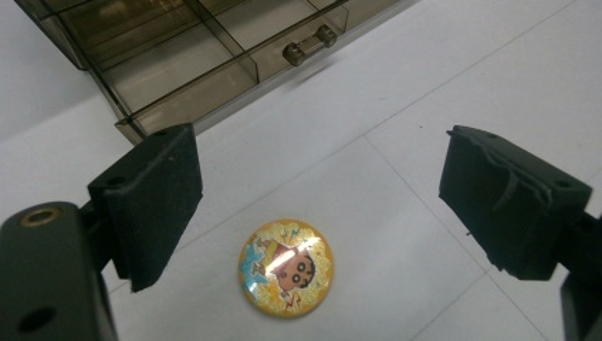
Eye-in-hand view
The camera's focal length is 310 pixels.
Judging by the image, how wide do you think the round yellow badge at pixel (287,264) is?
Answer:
About 43 mm.
